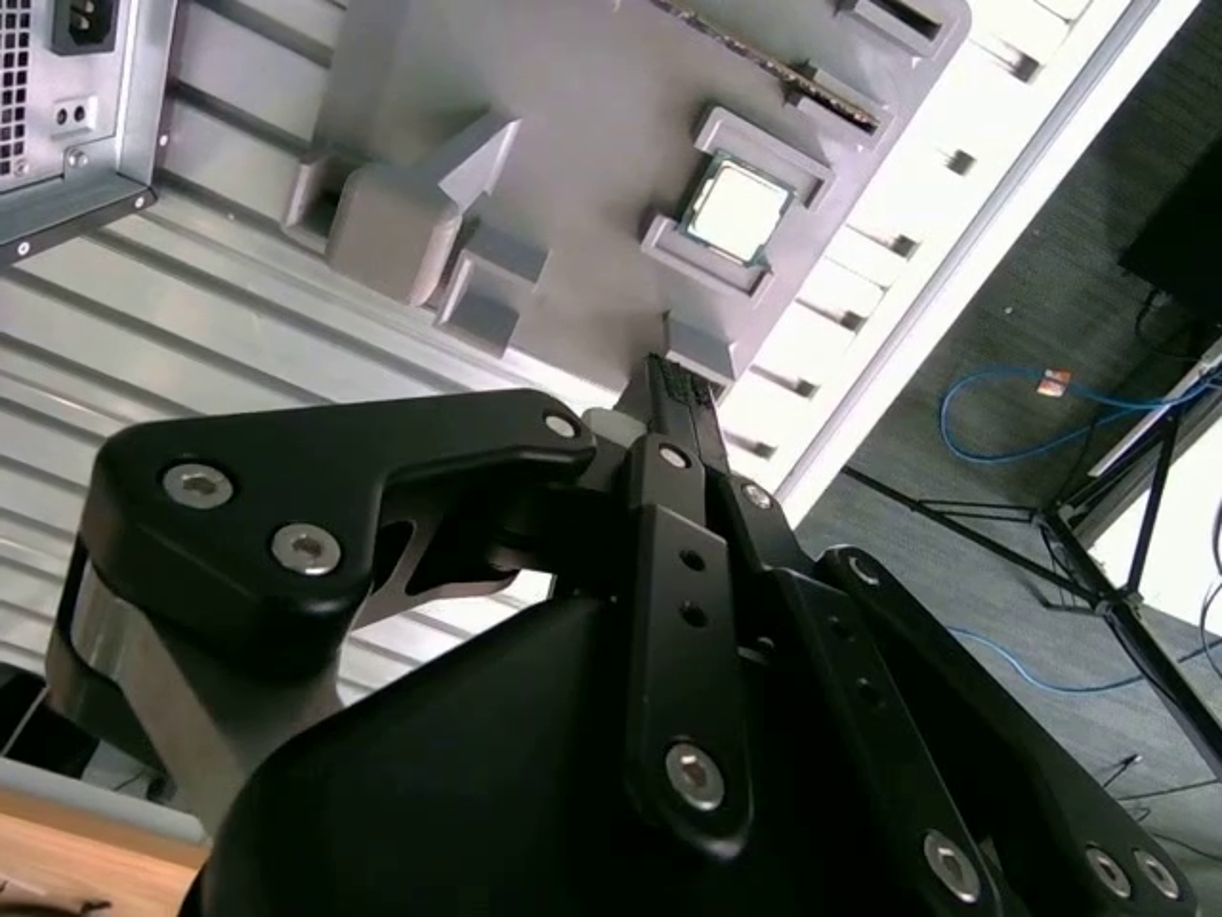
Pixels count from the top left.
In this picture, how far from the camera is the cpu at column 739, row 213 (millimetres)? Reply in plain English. Relative to the camera, the cpu at column 739, row 213 sits at a depth of 312 millimetres.
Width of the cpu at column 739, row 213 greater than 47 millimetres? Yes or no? no
